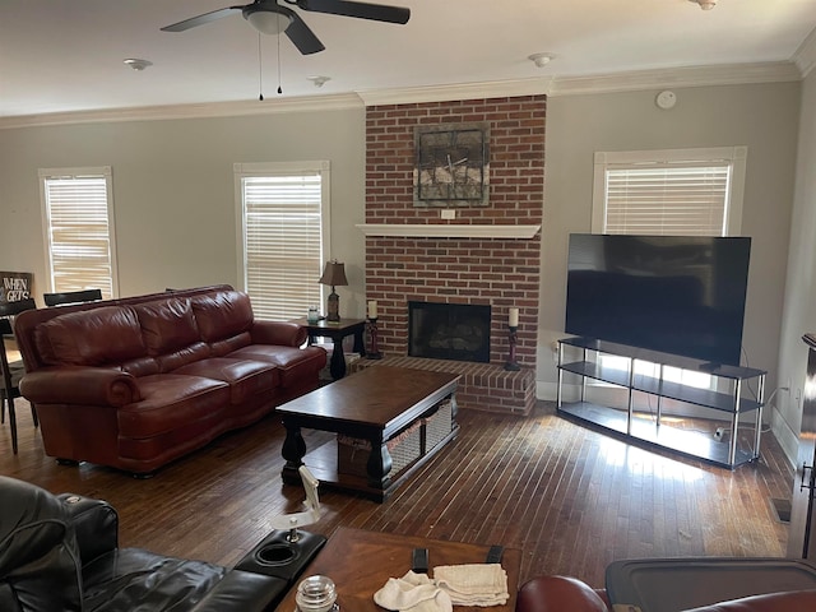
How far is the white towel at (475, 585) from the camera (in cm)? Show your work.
Edge pixels: (433, 580), (507, 577)
True size across the line of sight ≈ 21.2 cm
Size in the image = √((507 - 433)² + (580 - 577)²) = 74 px
Focal length ≈ 580 px
Distance = focal length · true size / size in the image = 580 · 21.2 / 74 = 166.2 cm
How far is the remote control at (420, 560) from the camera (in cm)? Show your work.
Edge pixels: (420, 547), (420, 573)
True size across the line of sight ≈ 7.8 cm
Size in the image = 573 - 547 = 26 px
Distance = focal length · true size / size in the image = 580 · 7.8 / 26 = 174.0 cm
